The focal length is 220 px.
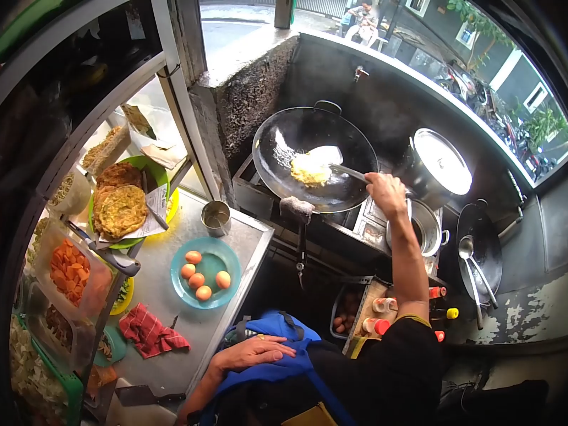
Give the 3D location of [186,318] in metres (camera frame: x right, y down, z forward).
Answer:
(-0.305, 0.334, 0.584)

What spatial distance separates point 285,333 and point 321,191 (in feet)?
1.72

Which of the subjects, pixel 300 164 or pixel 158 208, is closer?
pixel 158 208

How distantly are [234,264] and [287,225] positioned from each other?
0.35 metres

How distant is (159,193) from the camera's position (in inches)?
15.15

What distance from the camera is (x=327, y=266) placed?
1441 mm

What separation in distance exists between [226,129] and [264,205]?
32.6 centimetres

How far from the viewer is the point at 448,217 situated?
2.841 ft

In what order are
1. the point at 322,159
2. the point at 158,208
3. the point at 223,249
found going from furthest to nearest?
the point at 322,159
the point at 223,249
the point at 158,208

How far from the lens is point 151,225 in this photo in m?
0.36

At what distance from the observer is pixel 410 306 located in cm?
34.0

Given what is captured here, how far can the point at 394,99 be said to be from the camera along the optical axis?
693 mm

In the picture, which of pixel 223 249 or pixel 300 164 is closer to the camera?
pixel 223 249

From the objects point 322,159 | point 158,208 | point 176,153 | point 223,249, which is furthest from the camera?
point 322,159

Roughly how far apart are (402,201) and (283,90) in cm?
76.9

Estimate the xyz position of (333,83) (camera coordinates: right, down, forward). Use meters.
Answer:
(0.212, -0.542, 0.784)

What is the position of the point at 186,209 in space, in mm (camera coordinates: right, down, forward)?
(-334, -14, 701)

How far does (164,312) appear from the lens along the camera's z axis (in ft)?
1.88

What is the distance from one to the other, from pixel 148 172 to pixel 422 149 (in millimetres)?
902

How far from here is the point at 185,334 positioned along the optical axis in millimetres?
560

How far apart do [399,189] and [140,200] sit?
1.798 ft

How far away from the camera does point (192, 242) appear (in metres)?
0.66

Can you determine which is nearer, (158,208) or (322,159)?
(158,208)
